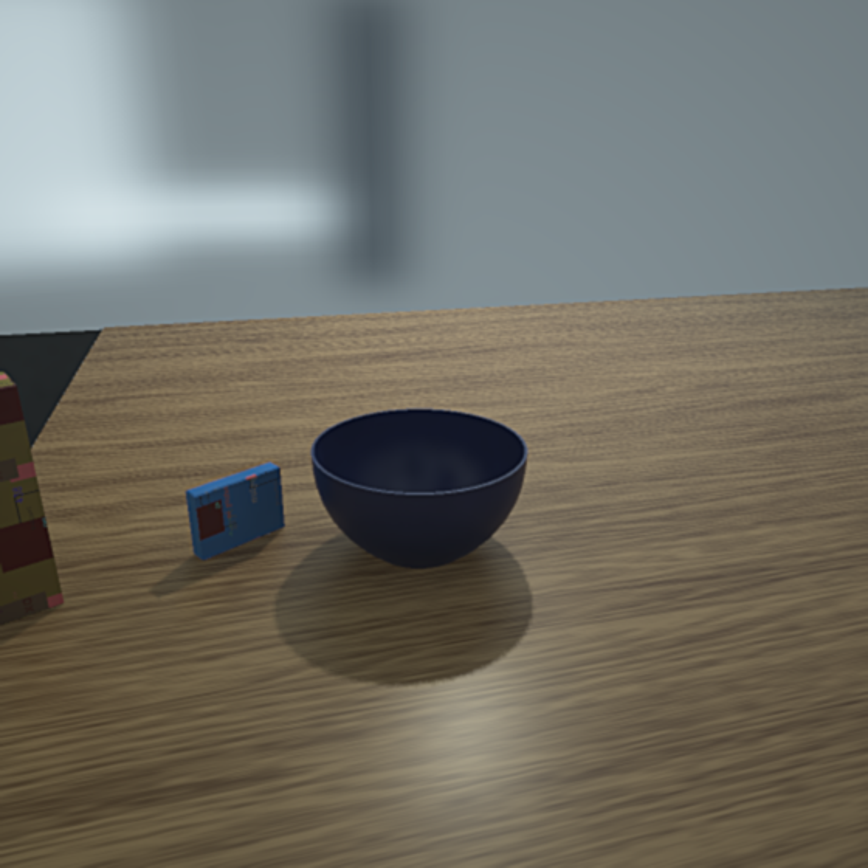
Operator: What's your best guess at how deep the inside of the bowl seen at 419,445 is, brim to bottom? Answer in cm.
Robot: 6 centimeters
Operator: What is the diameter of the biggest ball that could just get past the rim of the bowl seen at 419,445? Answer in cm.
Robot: 12 centimeters
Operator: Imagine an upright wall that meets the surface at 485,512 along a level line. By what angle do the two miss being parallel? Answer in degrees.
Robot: 10 deg
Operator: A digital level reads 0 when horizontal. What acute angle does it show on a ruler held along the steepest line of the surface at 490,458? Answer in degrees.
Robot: 74 deg
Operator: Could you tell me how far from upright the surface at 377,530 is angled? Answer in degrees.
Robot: 18 deg
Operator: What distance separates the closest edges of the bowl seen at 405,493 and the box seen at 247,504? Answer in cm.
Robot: 3 centimeters
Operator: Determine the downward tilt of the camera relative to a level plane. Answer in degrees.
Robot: 22 deg
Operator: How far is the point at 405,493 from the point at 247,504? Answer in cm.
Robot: 12 centimeters
